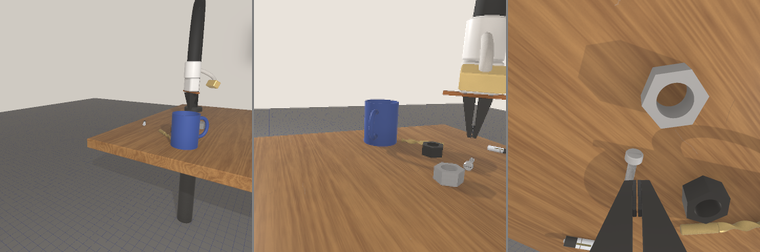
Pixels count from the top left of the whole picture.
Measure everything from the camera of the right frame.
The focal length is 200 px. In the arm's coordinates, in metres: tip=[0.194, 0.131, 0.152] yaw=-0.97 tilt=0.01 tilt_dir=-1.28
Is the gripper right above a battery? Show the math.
Battery: pixel (578, 242)
Spot straight below the gripper: (635, 126)
Error right in the picture ≈ -0.067 m
Error up in the picture ≈ -0.146 m
Picture right, in the arm's axes = (cos(yaw), sin(yaw)) = (cos(-0.97), sin(-0.97)) = (0.565, -0.825)
Picture up, in the arm's axes = (-sin(yaw), cos(yaw)) = (0.825, 0.565)
Move = error right * picture right + error up * picture up = -0.067 * (0.565, -0.825) + (-0.146) * (0.825, 0.565) = (-0.158, -0.027) m
Goal = tip + move = (0.194, 0.131) + (-0.158, -0.027) = (0.036, 0.104) m
Distance to move = sqrt((-0.158)^2 + (-0.027)^2) = 0.160 m
Lined up (within 0.02 m)? 0.160 >= 0.02, so no
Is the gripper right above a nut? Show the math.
Nut: pixel (681, 109)
Spot straight below the gripper: (635, 126)
Error right in the picture ≈ 0.034 m
Error up in the picture ≈ 0.019 m
Picture right, in the arm's axes = (cos(yaw), sin(yaw)) = (cos(-0.97), sin(-0.97)) = (0.565, -0.825)
Picture up, in the arm's axes = (-sin(yaw), cos(yaw)) = (0.825, 0.565)
Move = error right * picture right + error up * picture up = 0.034 * (0.565, -0.825) + 0.019 * (0.825, 0.565) = (0.035, -0.017) m
Goal = tip + move = (0.194, 0.131) + (0.035, -0.017) = (0.229, 0.114) m
Distance to move = sqrt(0.035^2 + (-0.017)^2) = 0.039 m
Lined up (within 0.02 m)? 0.039 >= 0.02, so no
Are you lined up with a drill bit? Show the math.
Drill bit: pixel (718, 227)
Spot straight below the gripper: (635, 126)
Error right in the picture ≈ 0.089 m
Error up in the picture ≈ -0.124 m
Picture right, in the arm's axes = (cos(yaw), sin(yaw)) = (cos(-0.97), sin(-0.97)) = (0.565, -0.825)
Picture up, in the arm's axes = (-sin(yaw), cos(yaw)) = (0.825, 0.565)
Move = error right * picture right + error up * picture up = 0.089 * (0.565, -0.825) + (-0.124) * (0.825, 0.565) = (-0.052, -0.143) m
Goal = tip + move = (0.194, 0.131) + (-0.052, -0.143) = (0.142, -0.012) m
Distance to move = sqrt((-0.052)^2 + (-0.143)^2) = 0.152 m
Lined up (within 0.02 m)? 0.152 >= 0.02, so no
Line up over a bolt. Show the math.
Bolt: pixel (633, 161)
Spot straight below the gripper: (635, 126)
Error right in the picture ≈ -0.002 m
Error up in the picture ≈ -0.024 m
Picture right, in the arm's axes = (cos(yaw), sin(yaw)) = (cos(-0.97), sin(-0.97)) = (0.565, -0.825)
Picture up, in the arm's axes = (-sin(yaw), cos(yaw)) = (0.825, 0.565)
Move = error right * picture right + error up * picture up = -0.002 * (0.565, -0.825) + (-0.024) * (0.825, 0.565) = (-0.021, -0.012) m
Goal = tip + move = (0.194, 0.131) + (-0.021, -0.012) = (0.173, 0.119) m
Distance to move = sqrt((-0.021)^2 + (-0.012)^2) = 0.024 m
Lined up already (within 0.02 m)? 0.024 >= 0.02, so no
